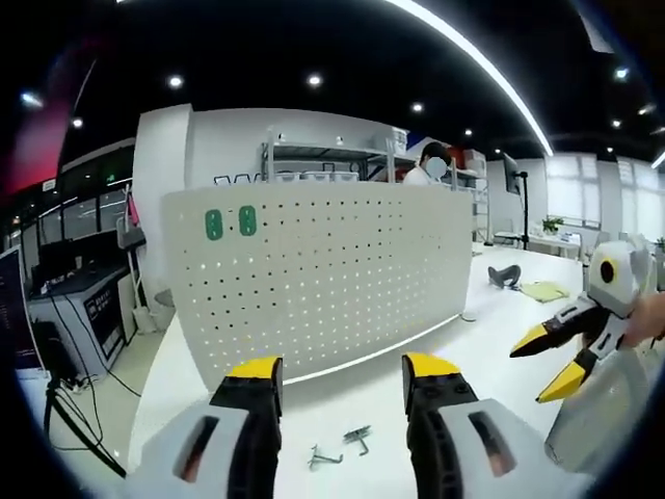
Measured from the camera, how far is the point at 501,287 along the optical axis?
74.3 cm

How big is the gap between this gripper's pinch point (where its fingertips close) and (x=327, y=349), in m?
0.307

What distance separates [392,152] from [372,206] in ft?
8.372

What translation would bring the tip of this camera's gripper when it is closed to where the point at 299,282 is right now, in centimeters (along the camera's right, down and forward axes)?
(-6.0, -0.6, 22.8)

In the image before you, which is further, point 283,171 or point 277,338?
point 283,171

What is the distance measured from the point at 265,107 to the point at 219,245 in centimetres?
294.0

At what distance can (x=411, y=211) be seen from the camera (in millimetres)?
431

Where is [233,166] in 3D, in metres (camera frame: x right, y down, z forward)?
(-1.280, -1.074, 2.306)

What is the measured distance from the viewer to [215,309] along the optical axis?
29.7 centimetres

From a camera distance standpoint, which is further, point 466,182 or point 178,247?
point 466,182

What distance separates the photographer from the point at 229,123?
7.115ft

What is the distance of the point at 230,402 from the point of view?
0.061 meters

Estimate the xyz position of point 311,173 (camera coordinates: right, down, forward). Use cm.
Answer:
(-28.4, -86.0, 218.7)

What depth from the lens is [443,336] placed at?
1.642 ft

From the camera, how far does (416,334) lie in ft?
1.664

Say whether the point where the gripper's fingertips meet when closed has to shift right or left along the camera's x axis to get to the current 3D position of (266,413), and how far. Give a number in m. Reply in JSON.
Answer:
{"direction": "left", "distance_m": 0.023}

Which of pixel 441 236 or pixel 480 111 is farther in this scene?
pixel 480 111

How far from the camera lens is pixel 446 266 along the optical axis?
0.513 meters

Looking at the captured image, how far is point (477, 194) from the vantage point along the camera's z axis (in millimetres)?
3647

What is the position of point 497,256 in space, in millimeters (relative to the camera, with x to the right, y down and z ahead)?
(1151, 9, 1288)

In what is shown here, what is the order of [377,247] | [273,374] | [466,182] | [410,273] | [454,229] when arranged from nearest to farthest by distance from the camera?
[273,374] → [377,247] → [410,273] → [454,229] → [466,182]

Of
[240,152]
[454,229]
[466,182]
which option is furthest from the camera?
[466,182]

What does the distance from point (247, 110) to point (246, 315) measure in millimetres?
2941

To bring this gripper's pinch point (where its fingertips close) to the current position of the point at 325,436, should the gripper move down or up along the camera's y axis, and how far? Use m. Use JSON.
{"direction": "down", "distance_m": 0.226}

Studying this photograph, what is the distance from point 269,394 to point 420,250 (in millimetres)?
445

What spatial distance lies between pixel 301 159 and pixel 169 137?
5.668 feet

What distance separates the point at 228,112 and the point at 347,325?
297.9 cm
